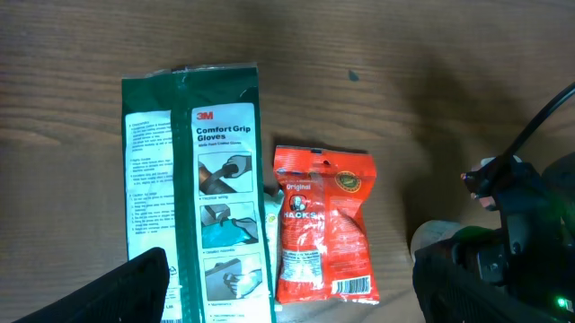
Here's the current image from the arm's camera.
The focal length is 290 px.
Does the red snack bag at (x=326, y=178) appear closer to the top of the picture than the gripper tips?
Yes.
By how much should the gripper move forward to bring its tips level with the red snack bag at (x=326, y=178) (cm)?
Roughly 19.4 cm ahead of the tips.
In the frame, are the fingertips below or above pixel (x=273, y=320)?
The fingertips appear above pixel (x=273, y=320) in the frame.
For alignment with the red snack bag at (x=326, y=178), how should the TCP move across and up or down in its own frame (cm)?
It's 3.8 cm right and 7.6 cm down in the gripper's frame.
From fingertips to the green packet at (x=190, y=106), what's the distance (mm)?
Around 228 mm, I'd say.
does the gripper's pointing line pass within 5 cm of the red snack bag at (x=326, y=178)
No
